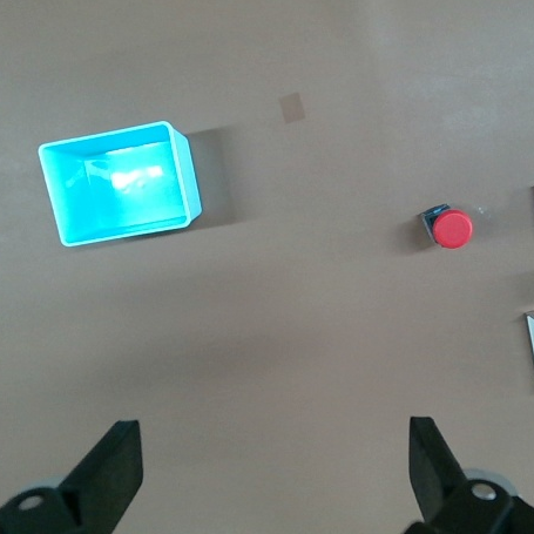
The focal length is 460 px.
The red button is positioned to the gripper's right.
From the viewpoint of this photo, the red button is 0.45 m away.
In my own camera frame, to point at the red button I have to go up.
